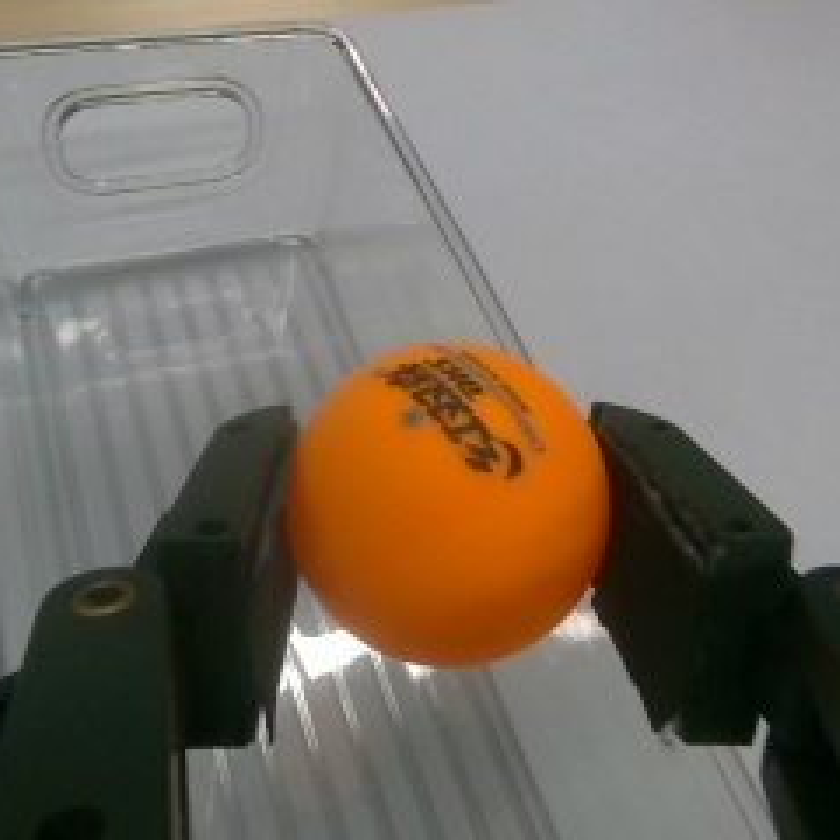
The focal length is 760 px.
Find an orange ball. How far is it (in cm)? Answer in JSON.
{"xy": [446, 505], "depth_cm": 6.8}
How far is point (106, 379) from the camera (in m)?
0.21
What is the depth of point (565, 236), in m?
0.27
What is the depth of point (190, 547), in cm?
7.0
